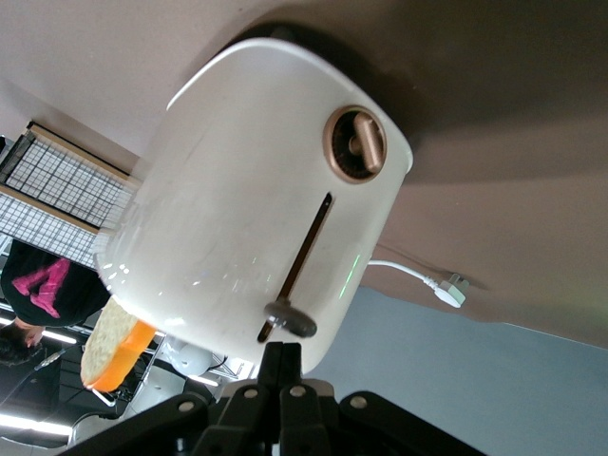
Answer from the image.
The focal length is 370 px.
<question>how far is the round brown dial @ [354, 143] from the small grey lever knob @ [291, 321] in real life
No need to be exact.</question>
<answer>approx 92 mm</answer>
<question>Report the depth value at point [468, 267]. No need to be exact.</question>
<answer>Estimated at 432 mm.</answer>
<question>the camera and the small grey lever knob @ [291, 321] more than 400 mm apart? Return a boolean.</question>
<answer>false</answer>
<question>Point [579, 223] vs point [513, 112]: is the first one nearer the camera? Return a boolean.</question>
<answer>false</answer>
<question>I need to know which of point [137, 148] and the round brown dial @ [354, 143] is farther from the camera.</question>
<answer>The farther one is point [137, 148].</answer>
